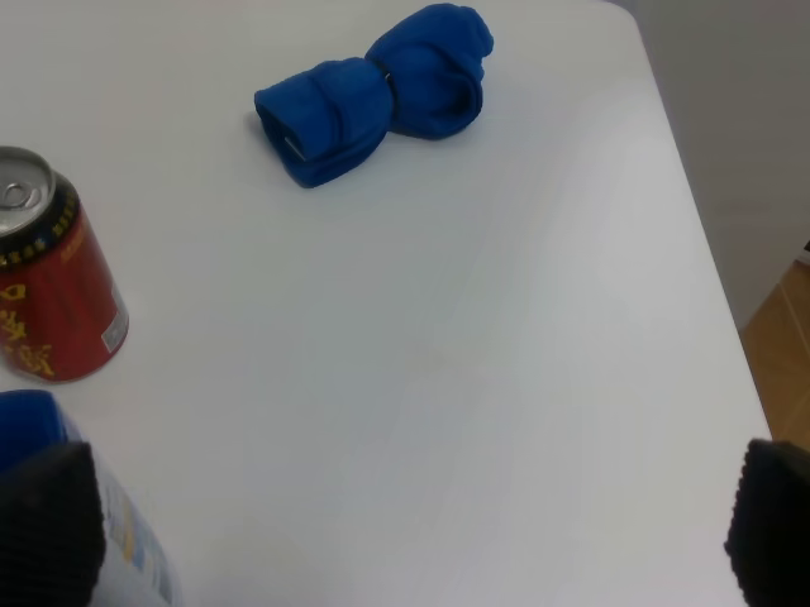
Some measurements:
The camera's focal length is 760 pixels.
In the camera's view, would moving the gripper a little to the right bring it sideways nearer to the blue cap near [76, 531]?
a. no
b. yes
a.

If the blue cap near [76, 531] is the target, is a leftward correction in the camera view the wrong move?
a. yes
b. no
b.

If this photo were cut into a left photo and a right photo, which one, right or left, would the red can near [52, 291] mostly be missing from?
a. left
b. right
b.

If I push the red can near [52, 291] from its right side, will it move toward the centre or away from the centre of the photo?
a. toward the centre
b. away from the centre
b.

